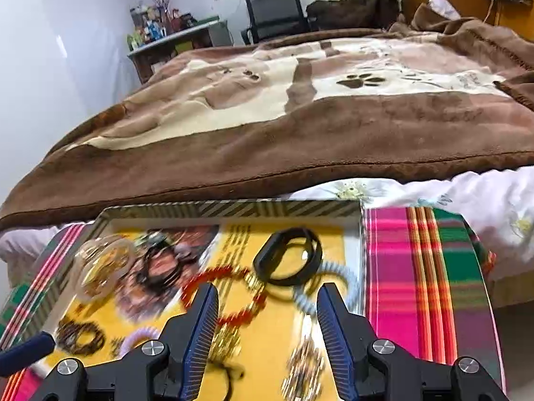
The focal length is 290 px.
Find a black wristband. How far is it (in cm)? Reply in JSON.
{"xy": [268, 258], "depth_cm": 25.9}
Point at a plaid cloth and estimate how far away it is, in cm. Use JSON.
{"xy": [428, 297], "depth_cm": 20.7}
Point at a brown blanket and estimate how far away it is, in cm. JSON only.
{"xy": [433, 99], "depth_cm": 57.0}
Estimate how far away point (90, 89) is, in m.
1.583
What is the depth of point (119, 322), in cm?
25.3
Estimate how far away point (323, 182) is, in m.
0.428
